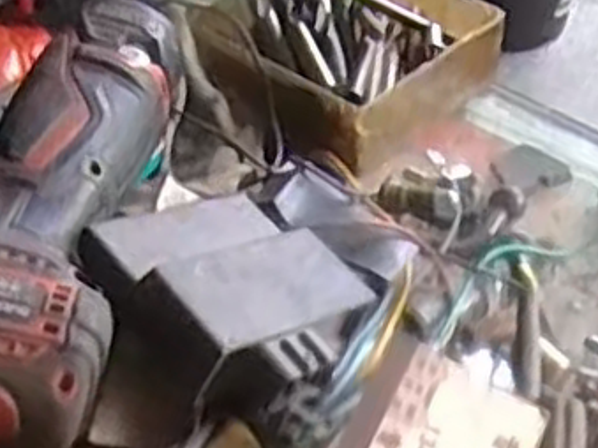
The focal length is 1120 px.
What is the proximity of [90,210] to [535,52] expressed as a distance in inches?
82.52

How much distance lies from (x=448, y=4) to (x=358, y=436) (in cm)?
27.5

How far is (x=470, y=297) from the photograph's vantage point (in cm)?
41.7

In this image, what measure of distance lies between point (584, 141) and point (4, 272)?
0.927ft

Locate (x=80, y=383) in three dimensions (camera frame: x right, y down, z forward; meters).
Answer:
(-0.064, 0.047, 0.325)

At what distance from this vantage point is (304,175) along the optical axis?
42.7 centimetres

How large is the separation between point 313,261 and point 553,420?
96mm

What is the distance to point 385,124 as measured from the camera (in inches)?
19.36

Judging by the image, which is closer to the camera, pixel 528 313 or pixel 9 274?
pixel 9 274

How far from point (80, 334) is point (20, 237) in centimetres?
5.4

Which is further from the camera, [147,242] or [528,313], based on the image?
[528,313]

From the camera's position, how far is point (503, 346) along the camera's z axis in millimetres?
416

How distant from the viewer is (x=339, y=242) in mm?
412

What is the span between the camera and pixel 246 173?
46.3cm

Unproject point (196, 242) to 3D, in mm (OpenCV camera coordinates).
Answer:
(-34, 6, 370)

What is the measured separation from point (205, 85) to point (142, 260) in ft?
0.544

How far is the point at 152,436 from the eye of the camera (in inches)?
13.72

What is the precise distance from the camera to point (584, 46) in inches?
93.79

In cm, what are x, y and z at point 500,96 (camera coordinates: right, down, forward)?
(9.6, -6.1, 54.4)

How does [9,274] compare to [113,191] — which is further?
[113,191]

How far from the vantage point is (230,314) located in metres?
0.344
